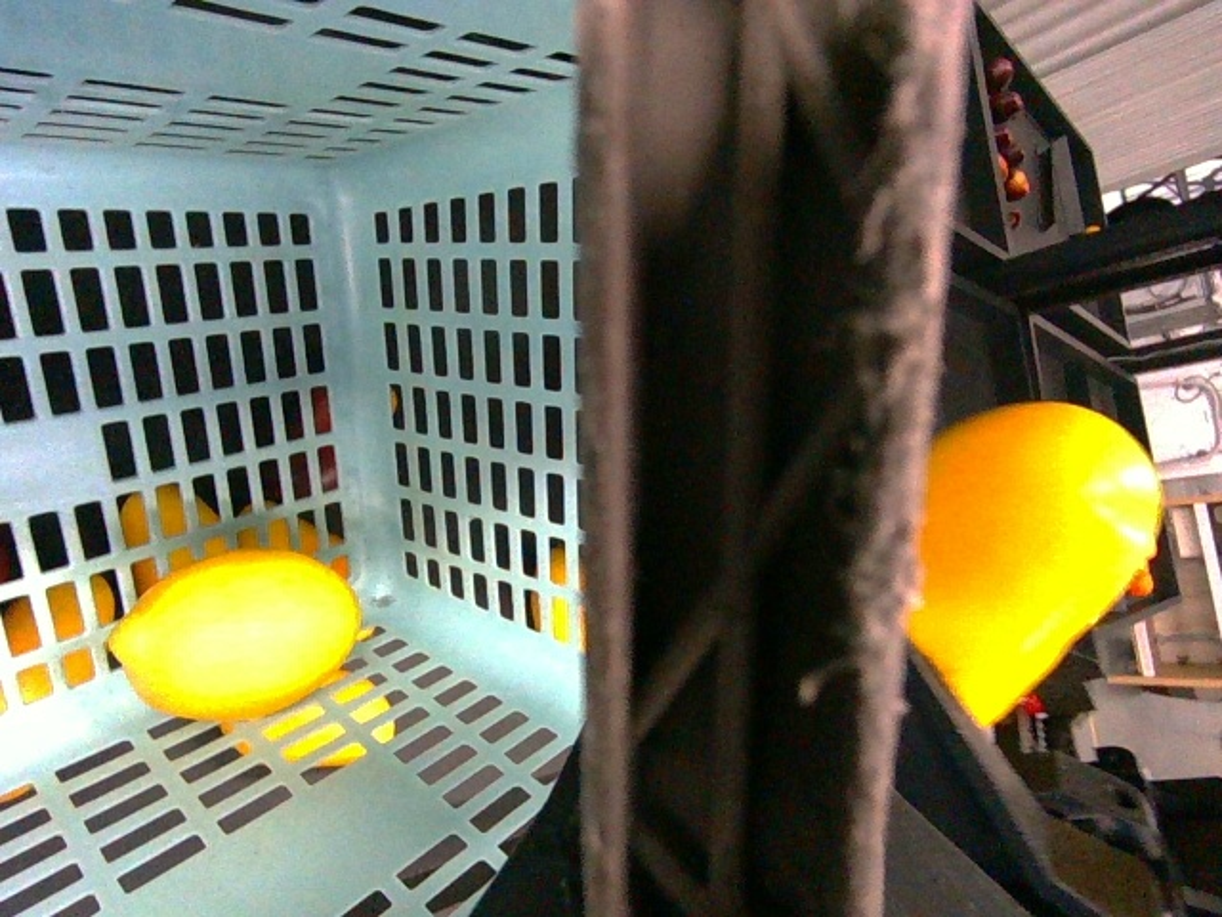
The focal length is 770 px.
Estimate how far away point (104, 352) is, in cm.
27.4
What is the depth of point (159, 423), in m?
0.293
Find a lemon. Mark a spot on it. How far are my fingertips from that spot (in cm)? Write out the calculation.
Where the fingertips would meet: pixel (677, 629), depth ~ 10.2 cm
Lemon: pixel (239, 637), depth ~ 26.9 cm
Forward = object depth - fingertip depth = 26.9 - 10.2 = 16.7 cm
Right of the fingertips ~ -14.1 cm
Down from the fingertips ~ 3.8 cm
Distance = sqrt(forward**2 + right**2 + down**2) = sqrt(16.7**2 + (-14.1)**2 + 3.8**2) = 22.2 cm
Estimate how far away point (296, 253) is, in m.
0.315
